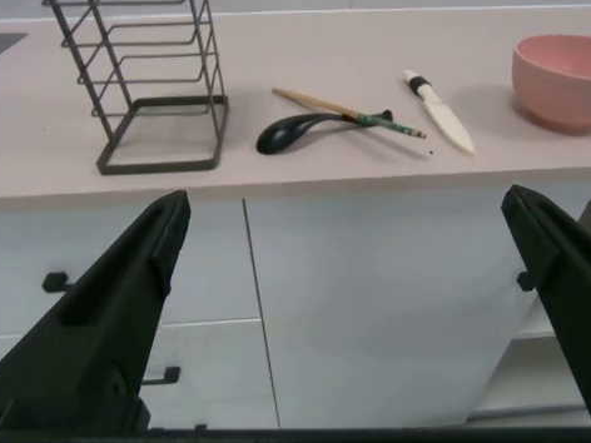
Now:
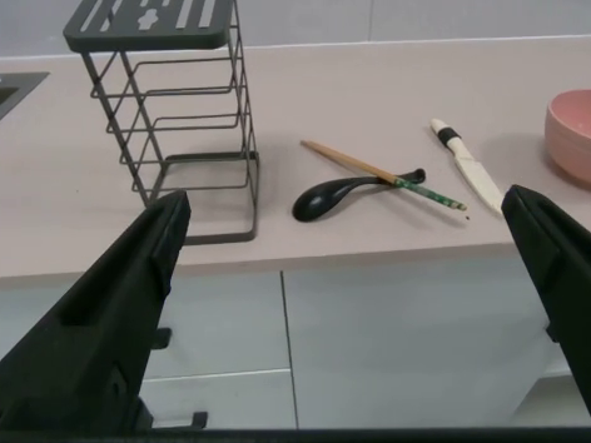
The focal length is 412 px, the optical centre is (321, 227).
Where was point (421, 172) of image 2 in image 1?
[388, 113]
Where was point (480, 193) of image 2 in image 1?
[446, 131]
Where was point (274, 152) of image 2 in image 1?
[245, 98]
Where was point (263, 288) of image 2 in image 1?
[226, 221]
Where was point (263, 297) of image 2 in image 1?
[227, 232]
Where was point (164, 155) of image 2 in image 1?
[133, 99]
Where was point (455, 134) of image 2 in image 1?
[424, 81]
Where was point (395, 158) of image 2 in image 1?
[364, 101]
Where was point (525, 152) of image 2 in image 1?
[495, 99]
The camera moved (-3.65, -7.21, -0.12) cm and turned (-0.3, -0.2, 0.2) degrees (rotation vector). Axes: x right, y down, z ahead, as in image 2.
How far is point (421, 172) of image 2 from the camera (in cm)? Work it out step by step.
In image 1: (388, 113)
Lens distortion: small
Without the rotation = (388, 113) rotated by (0.3, 0.2, -0.2) degrees = (389, 110)
Shift in y = 110 - 172 = -62 px
Pixels from centre = 110 - 227 = -117 px
Depth = (focal length * move down - pixels from centre * move ahead) / shift = (412 * (-7.21) - (-117) * (-0.12)) / (-62) = (-2970.52 - 14.04) / (-62) = -2984.56 / (-62) = 48.1 cm
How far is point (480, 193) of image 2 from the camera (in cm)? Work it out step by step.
In image 1: (446, 131)
Lens distortion: small
Without the rotation = (446, 131) rotated by (0.3, 0.2, -0.2) degrees = (447, 128)
Shift in y = 128 - 193 = -65 px
Pixels from centre = 128 - 227 = -99 px
Depth = (focal length * move down - pixels from centre * move ahead) / shift = (412 * (-7.21) - (-99) * (-0.12)) / (-65) = (-2970.52 - 11.88) / (-65) = -2982.4 / (-65) = 45.9 cm
